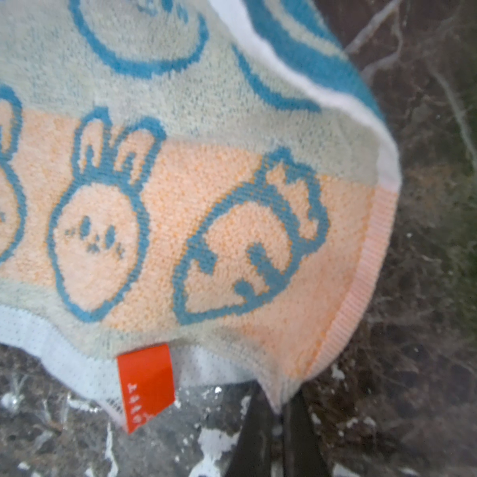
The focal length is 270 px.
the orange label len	2.4cm.
